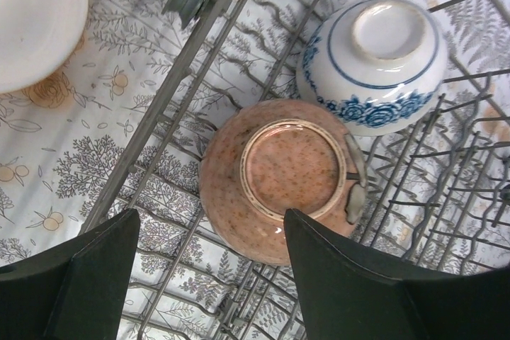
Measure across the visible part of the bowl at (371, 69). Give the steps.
True size ≈ 10.8 cm
Edges: (321, 25), (434, 103)
Size in the image = √((434 - 321)² + (103 - 25)²) = 137 px
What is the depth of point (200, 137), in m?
0.260
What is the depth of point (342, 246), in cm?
9.4
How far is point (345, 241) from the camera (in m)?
0.098
